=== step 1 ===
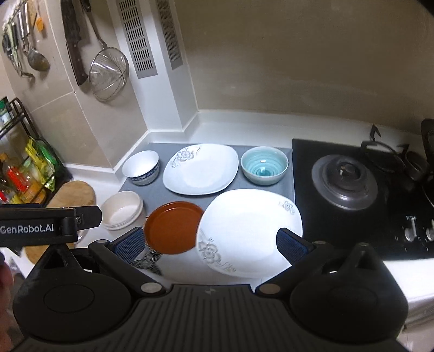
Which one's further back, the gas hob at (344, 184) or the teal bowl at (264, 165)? the teal bowl
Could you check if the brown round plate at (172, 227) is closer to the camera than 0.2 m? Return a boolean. false
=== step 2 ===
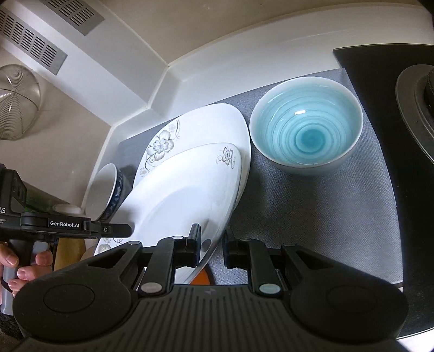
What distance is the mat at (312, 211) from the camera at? about 0.18 m
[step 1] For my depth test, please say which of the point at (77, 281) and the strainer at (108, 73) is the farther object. the strainer at (108, 73)
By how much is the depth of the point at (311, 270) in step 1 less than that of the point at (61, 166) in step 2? 0.26 m
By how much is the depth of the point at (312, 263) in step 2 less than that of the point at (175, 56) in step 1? 0.45 m
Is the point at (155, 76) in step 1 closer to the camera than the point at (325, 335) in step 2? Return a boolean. false
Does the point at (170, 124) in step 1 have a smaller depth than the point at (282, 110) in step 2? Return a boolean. false
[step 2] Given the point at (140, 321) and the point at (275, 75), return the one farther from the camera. the point at (275, 75)
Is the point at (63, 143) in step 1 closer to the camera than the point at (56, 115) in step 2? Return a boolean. false
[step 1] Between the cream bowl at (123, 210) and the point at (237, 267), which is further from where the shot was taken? the cream bowl at (123, 210)
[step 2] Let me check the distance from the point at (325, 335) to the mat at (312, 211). about 0.17 m
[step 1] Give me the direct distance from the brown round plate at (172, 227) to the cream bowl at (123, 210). about 0.15 m
